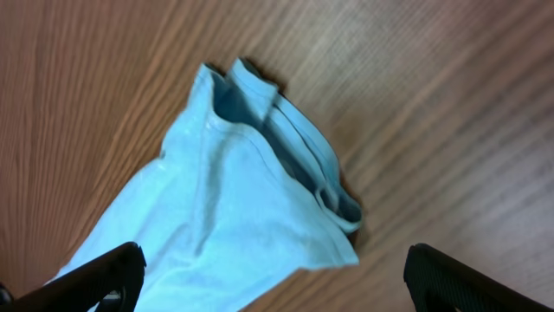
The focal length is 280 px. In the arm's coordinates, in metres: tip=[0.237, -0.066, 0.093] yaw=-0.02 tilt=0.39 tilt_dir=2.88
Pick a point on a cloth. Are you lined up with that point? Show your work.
Cloth: pixel (237, 211)
Going straight down, the gripper lands at: (333, 161)
Error right in the picture ≈ -0.069 m
Error up in the picture ≈ -0.048 m
Picture right, in the arm's axes = (cos(yaw), sin(yaw)) = (cos(-0.02), sin(-0.02)) = (1.000, -0.020)
Picture up, in the arm's axes = (-sin(yaw), cos(yaw)) = (0.020, 1.000)
Move = error right * picture right + error up * picture up = -0.069 * (1.000, -0.020) + (-0.048) * (0.020, 1.000) = (-0.070, -0.047) m
Target = tip + move = (0.237, -0.066) + (-0.070, -0.047) = (0.167, -0.113) m
Distance to move = sqrt((-0.070)^2 + (-0.047)^2) = 0.084 m
Lined up (within 0.02 m)? 0.084 >= 0.02, so no
